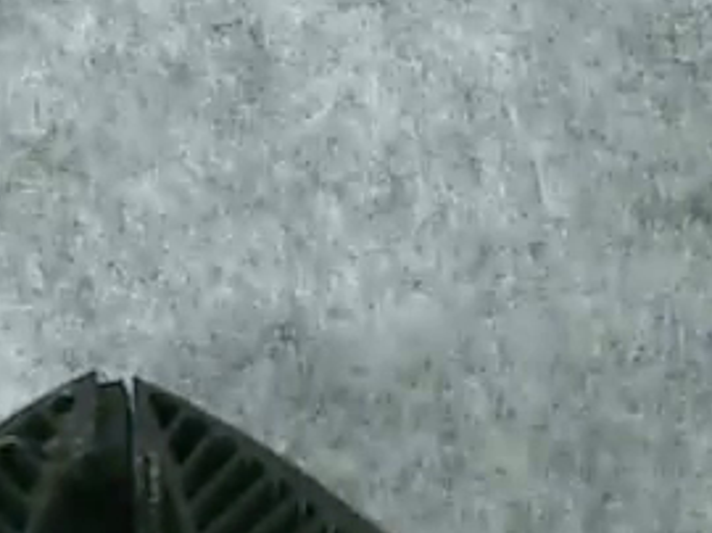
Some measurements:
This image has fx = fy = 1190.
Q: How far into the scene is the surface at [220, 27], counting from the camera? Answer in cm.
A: 16 centimeters
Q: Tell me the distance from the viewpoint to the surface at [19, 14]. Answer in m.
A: 0.16 meters
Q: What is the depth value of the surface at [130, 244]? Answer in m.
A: 0.15 meters
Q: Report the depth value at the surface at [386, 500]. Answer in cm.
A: 15 centimeters
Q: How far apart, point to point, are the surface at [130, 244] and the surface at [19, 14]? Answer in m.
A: 0.03 meters
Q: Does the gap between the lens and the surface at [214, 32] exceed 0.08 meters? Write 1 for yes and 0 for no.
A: 1
